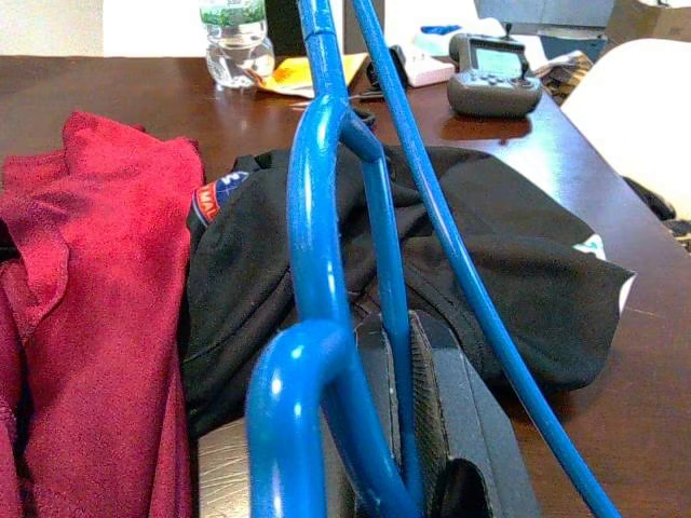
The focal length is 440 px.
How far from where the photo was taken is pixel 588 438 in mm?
191

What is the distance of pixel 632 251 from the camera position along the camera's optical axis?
0.29 metres

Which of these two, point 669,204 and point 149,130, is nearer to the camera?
point 149,130

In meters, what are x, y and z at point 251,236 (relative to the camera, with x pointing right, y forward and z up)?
(-0.046, 0.214, 0.008)

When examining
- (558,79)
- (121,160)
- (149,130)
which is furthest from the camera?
(558,79)

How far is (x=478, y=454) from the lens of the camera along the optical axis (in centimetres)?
6.3

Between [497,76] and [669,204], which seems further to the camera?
[669,204]

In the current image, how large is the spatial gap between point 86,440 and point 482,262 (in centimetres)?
17.6

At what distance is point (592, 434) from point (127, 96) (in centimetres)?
58.0

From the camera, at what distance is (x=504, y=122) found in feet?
1.53

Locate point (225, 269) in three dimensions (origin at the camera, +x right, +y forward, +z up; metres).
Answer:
(-0.059, 0.212, -0.008)

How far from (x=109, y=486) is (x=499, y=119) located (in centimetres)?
46.3

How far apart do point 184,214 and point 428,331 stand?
0.24 meters

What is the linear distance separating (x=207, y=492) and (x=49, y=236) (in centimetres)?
16.9

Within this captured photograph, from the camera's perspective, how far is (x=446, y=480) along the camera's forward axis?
0.208ft

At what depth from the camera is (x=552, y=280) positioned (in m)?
0.20

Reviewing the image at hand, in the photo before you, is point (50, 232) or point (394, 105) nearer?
point (394, 105)

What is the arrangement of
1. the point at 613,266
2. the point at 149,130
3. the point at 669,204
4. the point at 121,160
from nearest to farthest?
the point at 613,266 → the point at 121,160 → the point at 149,130 → the point at 669,204

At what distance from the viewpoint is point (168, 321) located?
19.8 centimetres

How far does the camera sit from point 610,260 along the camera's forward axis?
0.29 metres

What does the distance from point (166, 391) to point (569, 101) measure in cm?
66.3

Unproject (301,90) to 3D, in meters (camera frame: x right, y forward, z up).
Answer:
(-0.053, 0.525, 0.197)

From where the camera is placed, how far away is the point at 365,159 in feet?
0.29
